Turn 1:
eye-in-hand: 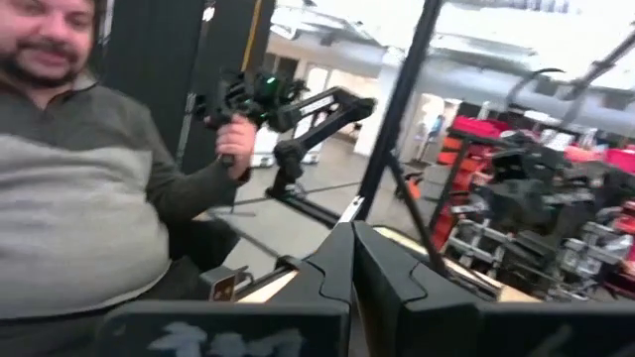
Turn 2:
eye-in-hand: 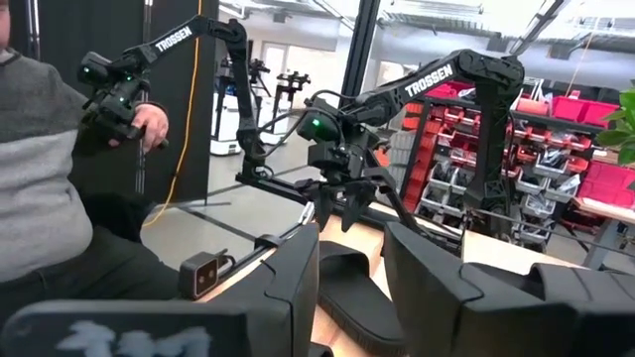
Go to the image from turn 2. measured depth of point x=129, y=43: 1.740 metres
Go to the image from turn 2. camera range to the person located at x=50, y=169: 0.517 metres
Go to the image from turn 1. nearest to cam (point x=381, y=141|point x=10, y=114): point x=10, y=114
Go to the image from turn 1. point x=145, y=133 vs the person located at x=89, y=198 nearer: the person located at x=89, y=198
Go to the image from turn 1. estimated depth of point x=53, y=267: 0.487 metres
